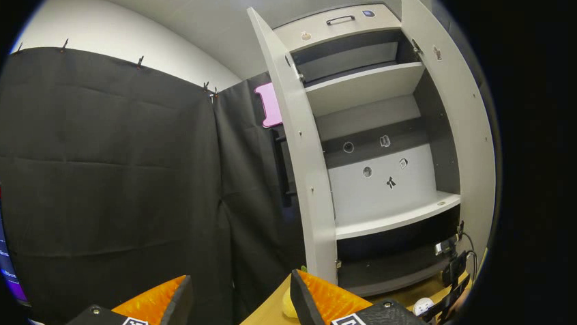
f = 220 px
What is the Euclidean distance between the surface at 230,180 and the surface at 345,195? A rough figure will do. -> Somewhere around 62 centimetres.
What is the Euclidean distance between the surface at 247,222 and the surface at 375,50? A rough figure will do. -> Somewhere around 100 centimetres.
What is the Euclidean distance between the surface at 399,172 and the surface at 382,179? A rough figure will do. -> Somewhere around 7 centimetres.
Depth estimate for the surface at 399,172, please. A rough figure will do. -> Roughly 65 centimetres from the viewpoint.
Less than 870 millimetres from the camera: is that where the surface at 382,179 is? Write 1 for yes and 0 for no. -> 1
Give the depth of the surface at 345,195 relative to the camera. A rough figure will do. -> Depth: 72 centimetres.
